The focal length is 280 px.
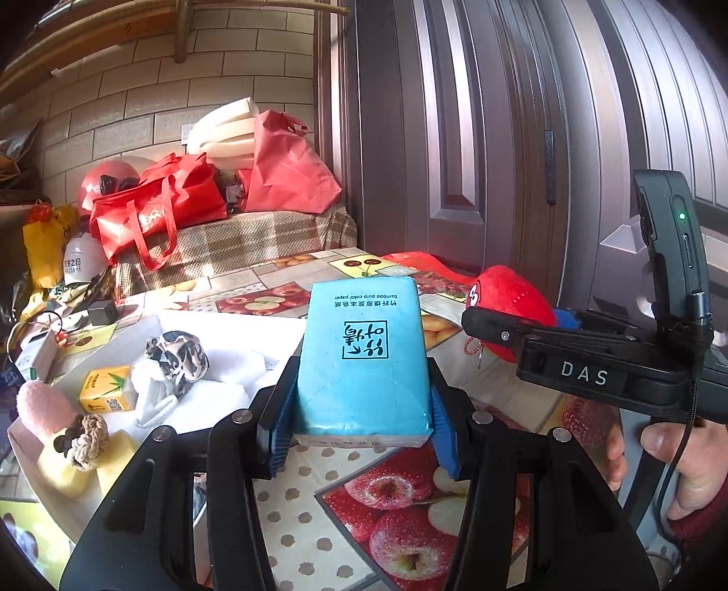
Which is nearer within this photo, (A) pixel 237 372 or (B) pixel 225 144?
(A) pixel 237 372

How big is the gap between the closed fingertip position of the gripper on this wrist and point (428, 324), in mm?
256

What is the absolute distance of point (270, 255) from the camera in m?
0.764

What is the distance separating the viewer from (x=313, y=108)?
100.4 centimetres

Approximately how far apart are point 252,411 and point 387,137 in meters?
0.946

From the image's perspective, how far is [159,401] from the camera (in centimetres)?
17.5

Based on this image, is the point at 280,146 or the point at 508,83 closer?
the point at 508,83

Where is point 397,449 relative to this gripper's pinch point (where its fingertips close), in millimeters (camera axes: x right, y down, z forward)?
(28, 79, 57)

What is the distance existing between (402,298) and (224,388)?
7.39 inches

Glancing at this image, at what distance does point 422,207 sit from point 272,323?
0.732 m

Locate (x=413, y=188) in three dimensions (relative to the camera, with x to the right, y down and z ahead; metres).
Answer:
(0.182, -0.371, 0.891)

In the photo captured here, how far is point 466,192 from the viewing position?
719 mm

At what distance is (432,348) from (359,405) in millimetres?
243

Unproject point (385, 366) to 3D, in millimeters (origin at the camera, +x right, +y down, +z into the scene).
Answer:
(9, 25, 100)

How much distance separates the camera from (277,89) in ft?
2.940

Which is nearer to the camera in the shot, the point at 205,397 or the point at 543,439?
the point at 543,439

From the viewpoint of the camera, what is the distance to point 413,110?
0.782m

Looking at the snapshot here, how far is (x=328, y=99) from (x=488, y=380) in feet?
3.337

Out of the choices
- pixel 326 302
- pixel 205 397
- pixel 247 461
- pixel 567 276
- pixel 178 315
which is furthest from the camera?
pixel 567 276

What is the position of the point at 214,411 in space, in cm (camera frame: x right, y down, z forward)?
(-11.7, 9.1, 19.1)

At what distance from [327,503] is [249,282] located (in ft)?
1.607

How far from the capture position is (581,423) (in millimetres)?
173

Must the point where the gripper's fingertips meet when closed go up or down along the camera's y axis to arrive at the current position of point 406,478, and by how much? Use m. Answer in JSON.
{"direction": "down", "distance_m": 0.088}

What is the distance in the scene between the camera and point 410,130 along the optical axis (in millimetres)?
826

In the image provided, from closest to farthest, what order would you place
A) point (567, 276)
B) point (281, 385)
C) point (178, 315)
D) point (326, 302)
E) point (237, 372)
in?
point (281, 385) → point (326, 302) → point (237, 372) → point (178, 315) → point (567, 276)

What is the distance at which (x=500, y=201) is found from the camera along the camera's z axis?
620mm

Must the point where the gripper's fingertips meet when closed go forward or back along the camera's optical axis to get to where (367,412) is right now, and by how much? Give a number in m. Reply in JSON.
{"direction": "back", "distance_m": 0.041}
